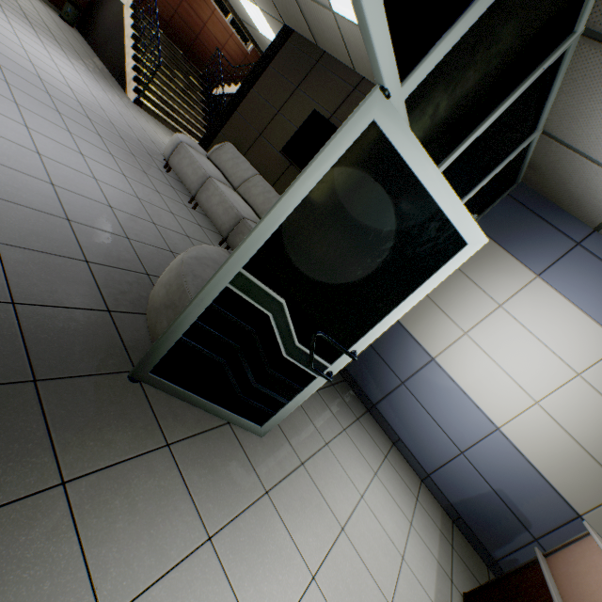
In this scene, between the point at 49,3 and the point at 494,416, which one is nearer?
the point at 494,416

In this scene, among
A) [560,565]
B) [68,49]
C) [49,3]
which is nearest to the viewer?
[560,565]

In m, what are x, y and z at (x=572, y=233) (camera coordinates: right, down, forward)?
(3.01, -0.74, 3.33)

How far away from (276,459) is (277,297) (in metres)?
1.26

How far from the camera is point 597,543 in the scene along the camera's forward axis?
2.07m

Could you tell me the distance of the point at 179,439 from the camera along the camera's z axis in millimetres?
1726

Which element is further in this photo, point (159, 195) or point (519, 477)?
point (159, 195)

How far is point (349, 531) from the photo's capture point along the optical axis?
7.14 feet

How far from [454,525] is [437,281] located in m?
3.35

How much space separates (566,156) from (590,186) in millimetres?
375

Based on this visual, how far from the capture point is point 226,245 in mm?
4820

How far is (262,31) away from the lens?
6.95 meters

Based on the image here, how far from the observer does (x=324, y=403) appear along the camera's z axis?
3316 millimetres

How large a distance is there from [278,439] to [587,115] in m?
3.39

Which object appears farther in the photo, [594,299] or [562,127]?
[594,299]

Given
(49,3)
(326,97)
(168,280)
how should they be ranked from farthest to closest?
(49,3)
(326,97)
(168,280)

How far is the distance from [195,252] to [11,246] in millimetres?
1064

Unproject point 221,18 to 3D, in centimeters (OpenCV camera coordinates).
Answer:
(-304, -1081, 1151)

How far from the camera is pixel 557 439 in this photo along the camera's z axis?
3195 millimetres

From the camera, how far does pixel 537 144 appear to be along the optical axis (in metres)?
2.89

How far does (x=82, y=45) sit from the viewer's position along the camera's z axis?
8.20m

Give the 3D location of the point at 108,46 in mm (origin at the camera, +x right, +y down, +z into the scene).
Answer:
(-5537, -7324, 8664)

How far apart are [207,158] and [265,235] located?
16.8 feet
